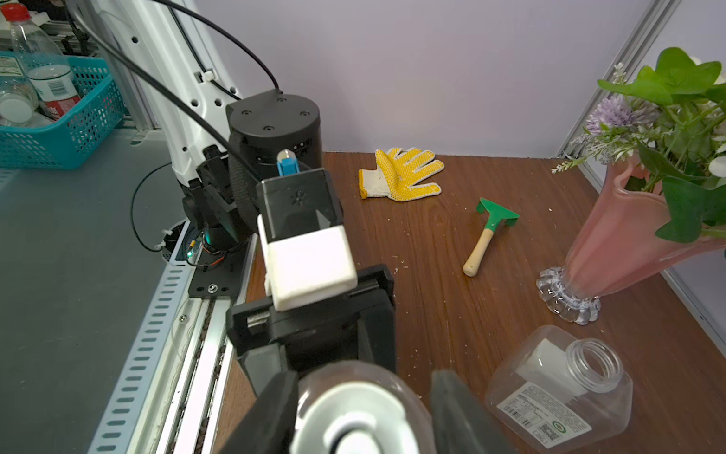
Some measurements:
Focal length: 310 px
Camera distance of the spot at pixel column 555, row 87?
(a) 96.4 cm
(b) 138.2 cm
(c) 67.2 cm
(c) 67.2 cm
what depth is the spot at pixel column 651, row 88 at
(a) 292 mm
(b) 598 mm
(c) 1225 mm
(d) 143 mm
(a) 292 mm
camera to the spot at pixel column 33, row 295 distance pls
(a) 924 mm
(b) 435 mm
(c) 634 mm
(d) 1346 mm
(b) 435 mm
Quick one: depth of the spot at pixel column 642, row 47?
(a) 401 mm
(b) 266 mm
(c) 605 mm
(c) 605 mm
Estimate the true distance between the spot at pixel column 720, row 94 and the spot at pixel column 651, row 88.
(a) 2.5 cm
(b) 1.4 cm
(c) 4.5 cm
(c) 4.5 cm
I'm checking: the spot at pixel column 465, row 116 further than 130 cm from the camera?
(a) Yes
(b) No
(b) No
